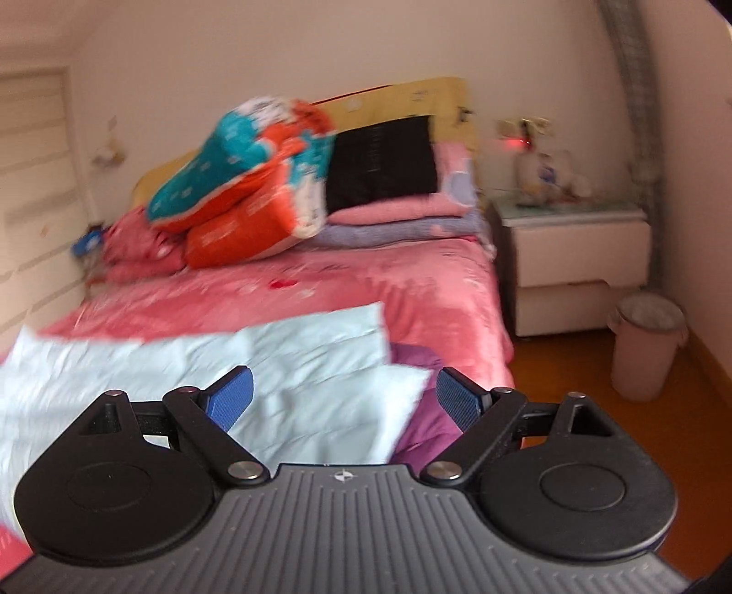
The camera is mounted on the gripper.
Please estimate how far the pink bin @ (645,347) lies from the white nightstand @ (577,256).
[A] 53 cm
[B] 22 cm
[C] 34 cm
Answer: C
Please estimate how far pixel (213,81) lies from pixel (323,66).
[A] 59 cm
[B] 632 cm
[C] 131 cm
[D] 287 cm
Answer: A
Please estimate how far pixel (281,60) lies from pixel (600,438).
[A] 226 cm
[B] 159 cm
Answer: B
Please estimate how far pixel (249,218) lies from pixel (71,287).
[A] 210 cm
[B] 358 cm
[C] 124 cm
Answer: A
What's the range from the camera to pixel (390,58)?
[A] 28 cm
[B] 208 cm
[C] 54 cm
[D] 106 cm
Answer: D
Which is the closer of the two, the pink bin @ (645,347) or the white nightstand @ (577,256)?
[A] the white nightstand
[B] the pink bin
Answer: B
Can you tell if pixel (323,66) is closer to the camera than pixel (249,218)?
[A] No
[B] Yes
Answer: A
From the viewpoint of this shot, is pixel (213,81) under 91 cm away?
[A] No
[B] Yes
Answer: A
